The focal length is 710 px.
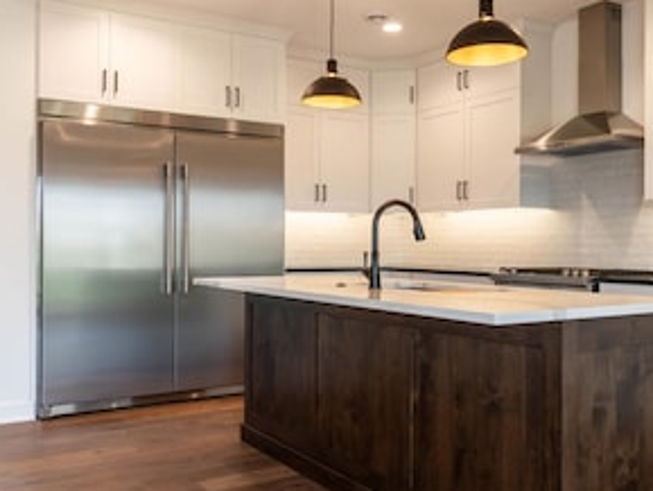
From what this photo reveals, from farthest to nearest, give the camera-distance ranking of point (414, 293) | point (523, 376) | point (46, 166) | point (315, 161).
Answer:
point (315, 161) > point (46, 166) > point (414, 293) > point (523, 376)

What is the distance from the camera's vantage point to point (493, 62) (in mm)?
3096

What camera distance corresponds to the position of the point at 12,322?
452 centimetres

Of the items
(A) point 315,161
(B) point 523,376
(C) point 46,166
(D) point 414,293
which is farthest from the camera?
(A) point 315,161

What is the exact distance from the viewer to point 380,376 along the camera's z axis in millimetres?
2941

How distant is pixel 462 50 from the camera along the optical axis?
299 cm

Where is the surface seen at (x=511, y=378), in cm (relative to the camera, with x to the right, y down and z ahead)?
(60, 43, 233)

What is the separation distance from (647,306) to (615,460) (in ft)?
1.64

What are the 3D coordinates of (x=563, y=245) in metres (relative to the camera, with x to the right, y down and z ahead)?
(1.78, 0.00, 5.37)

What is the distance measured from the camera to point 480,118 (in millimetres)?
5615

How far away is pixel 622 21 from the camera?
190 inches

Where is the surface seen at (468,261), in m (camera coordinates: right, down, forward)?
(1.24, 0.13, 6.22)

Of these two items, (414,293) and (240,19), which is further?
(240,19)

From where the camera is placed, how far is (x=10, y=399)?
449 cm

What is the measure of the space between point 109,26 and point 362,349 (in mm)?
3086

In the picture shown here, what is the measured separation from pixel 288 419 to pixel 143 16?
300cm

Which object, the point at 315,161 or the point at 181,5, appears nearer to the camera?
the point at 181,5

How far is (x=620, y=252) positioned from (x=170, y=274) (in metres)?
3.14

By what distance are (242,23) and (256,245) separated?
65.7 inches

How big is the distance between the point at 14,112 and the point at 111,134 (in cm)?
62

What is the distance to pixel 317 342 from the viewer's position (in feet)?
11.1

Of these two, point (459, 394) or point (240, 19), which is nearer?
point (459, 394)

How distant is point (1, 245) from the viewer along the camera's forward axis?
4.49m
